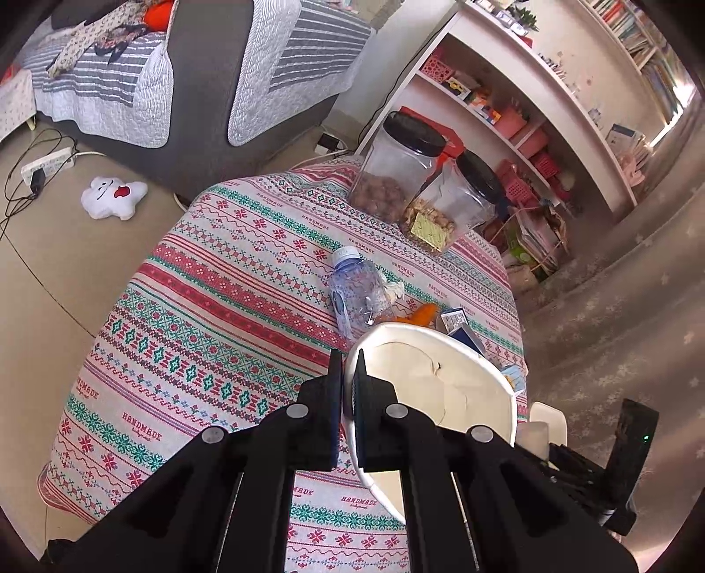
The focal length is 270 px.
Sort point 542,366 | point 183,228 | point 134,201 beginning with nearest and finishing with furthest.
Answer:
point 183,228 → point 134,201 → point 542,366

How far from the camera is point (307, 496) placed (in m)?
0.193

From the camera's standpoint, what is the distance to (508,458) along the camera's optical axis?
0.174 ft

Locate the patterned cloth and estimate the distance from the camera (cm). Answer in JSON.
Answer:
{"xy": [212, 282], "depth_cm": 25.1}

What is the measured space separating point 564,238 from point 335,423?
1.170m

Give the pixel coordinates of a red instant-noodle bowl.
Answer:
(436,388)

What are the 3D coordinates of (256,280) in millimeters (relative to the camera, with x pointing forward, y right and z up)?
(279, -97, 11)

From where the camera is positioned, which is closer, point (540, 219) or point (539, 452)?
point (539, 452)

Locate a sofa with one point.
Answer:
(198, 66)

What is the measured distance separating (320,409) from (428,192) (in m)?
0.378

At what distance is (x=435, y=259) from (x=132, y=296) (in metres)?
0.434

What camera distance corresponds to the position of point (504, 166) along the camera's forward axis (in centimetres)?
99.8

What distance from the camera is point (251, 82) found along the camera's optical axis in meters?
0.319

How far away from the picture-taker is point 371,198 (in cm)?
39.2

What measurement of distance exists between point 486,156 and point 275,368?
49.99 inches

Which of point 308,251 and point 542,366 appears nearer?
point 308,251

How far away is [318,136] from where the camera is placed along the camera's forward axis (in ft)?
3.106

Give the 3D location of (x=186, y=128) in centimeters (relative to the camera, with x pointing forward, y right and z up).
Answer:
(37.4, -30.1, 30.7)

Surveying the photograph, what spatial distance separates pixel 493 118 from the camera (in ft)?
2.562

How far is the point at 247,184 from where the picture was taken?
1.117 ft
